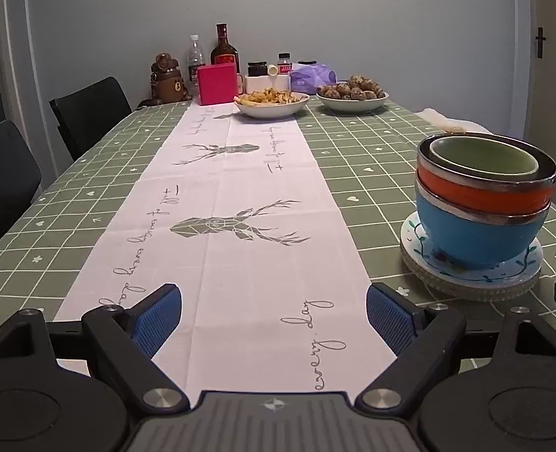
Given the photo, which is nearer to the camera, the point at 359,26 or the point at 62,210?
the point at 62,210

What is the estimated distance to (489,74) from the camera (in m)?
1.358

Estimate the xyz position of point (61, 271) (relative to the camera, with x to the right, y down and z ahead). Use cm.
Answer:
(-23.9, 5.4, 36.3)

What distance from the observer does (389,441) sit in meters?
0.051

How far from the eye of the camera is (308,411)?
6.0cm

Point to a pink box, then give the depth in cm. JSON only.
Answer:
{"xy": [217, 82], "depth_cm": 105.7}

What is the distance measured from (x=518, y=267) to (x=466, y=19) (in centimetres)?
141.8

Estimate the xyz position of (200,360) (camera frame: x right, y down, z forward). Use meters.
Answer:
(-0.057, 0.101, 0.263)

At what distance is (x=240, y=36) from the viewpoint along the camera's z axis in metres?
1.207

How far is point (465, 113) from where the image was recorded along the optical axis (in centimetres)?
143.5

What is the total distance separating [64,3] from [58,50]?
18.7cm

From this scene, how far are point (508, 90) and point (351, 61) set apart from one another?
79.4cm

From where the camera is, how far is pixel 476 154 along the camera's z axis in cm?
30.6

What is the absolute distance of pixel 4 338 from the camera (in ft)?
0.240

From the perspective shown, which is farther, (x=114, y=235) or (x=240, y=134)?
(x=240, y=134)

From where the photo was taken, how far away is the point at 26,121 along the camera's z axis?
1.249 metres

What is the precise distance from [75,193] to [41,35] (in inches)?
41.21

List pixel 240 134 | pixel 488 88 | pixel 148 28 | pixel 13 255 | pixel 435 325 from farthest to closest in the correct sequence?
pixel 488 88, pixel 148 28, pixel 240 134, pixel 13 255, pixel 435 325
